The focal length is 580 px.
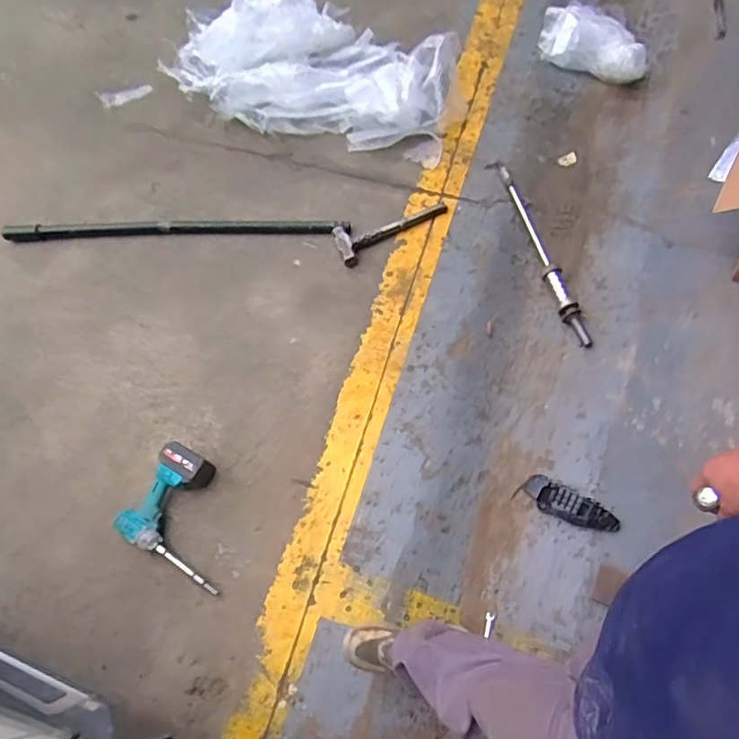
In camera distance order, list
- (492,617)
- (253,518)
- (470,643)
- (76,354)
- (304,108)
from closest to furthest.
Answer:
(470,643) < (492,617) < (253,518) < (76,354) < (304,108)

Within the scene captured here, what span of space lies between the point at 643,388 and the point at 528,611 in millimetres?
660

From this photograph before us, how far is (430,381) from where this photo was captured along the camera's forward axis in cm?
153.8

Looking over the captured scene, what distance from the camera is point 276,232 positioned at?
1765 mm

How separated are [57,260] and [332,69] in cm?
99.1

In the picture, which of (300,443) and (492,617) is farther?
(300,443)

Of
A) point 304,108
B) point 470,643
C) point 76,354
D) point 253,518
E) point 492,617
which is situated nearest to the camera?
point 470,643

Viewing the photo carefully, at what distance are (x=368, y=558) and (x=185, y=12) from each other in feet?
5.937

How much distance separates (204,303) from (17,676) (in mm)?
981

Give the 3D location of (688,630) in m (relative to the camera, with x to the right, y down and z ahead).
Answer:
(0.199, 0.162, 0.321)

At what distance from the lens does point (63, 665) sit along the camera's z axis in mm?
1330

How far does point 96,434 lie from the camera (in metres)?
1.564

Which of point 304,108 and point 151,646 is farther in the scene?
point 304,108

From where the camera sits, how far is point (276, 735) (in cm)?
121.1

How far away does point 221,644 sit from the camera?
130.9 cm

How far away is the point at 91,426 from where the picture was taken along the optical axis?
157.1cm

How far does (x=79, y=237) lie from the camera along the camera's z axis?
71.89 inches

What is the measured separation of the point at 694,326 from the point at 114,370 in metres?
1.589

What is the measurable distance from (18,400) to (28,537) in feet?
1.202

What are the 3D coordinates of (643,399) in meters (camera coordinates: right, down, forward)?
(0.726, 0.084, 1.451)

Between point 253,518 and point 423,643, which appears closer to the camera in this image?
point 423,643

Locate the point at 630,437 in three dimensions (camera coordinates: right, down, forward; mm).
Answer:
(677, 178, 1409)

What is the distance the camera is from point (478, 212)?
1.771m
